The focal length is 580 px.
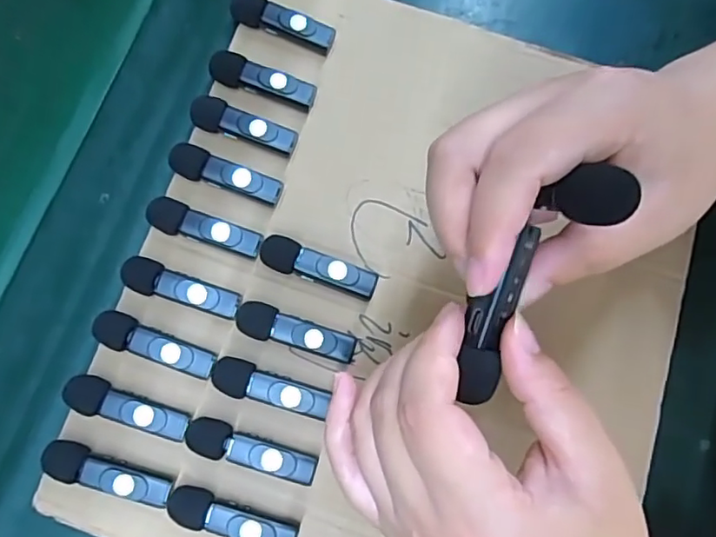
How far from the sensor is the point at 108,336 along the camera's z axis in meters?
0.296

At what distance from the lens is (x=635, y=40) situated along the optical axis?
378 mm

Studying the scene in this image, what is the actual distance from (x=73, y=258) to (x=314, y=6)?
21.5 cm

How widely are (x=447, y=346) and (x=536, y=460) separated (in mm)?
48

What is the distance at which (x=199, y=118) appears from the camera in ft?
1.085

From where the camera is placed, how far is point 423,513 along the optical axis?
0.594ft

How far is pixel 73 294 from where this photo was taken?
315 mm

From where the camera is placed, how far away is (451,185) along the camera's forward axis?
0.663ft

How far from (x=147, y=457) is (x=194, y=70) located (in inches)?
8.97

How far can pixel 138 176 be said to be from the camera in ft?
1.097

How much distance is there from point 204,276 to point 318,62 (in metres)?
0.150

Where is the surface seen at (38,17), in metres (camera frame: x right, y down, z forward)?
(-0.219, -0.172, 0.384)

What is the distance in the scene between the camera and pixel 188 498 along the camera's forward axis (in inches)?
11.14

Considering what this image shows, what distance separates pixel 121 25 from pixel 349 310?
240mm

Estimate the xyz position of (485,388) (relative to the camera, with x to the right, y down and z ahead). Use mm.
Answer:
(44, 42, 206)

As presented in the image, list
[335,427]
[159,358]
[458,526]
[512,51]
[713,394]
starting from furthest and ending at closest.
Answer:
[512,51], [713,394], [159,358], [335,427], [458,526]

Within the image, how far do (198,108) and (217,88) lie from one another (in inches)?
0.87

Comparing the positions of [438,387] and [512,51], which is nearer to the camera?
[438,387]

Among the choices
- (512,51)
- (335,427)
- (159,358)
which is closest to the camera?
(335,427)

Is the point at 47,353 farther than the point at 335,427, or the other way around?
the point at 47,353

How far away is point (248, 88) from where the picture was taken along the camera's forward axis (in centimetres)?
34.0

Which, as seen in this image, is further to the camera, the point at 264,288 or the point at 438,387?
the point at 264,288

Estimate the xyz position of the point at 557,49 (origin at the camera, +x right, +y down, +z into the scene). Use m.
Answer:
(0.125, -0.138, 0.373)
